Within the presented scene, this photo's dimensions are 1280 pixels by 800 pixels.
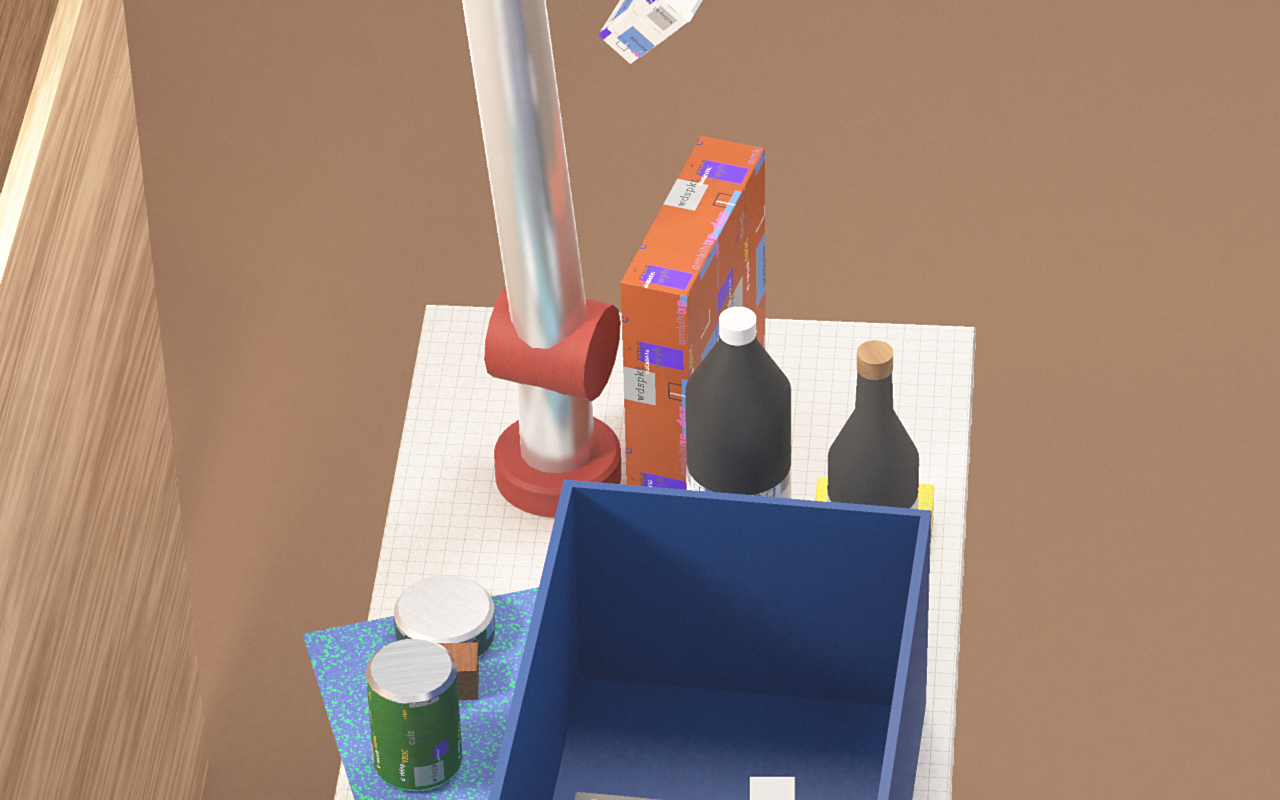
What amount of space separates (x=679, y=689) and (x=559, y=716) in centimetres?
13.7

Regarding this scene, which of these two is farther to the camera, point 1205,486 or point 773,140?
point 773,140

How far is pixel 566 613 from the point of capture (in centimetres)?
393.7

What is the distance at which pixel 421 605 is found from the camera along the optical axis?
4076mm

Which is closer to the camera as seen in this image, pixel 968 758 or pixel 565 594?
pixel 565 594

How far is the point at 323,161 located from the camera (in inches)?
220.98

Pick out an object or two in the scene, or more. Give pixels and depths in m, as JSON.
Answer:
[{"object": "box", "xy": [688, 298], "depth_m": 4.000}]

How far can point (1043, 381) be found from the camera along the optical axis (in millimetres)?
5294

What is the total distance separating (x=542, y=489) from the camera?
4.186m

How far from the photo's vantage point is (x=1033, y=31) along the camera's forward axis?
5.775m

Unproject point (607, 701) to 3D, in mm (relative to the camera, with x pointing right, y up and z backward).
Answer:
(-27, -252, -4030)

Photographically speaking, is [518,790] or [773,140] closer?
[518,790]

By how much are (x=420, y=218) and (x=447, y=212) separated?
3.2 centimetres

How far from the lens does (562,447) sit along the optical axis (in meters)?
4.180

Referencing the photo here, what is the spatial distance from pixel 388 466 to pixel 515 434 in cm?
98.6

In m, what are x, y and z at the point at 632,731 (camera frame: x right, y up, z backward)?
(-0.006, -0.276, -4.003)

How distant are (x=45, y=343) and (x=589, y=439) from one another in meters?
0.508

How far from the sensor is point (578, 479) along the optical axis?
419.2 centimetres
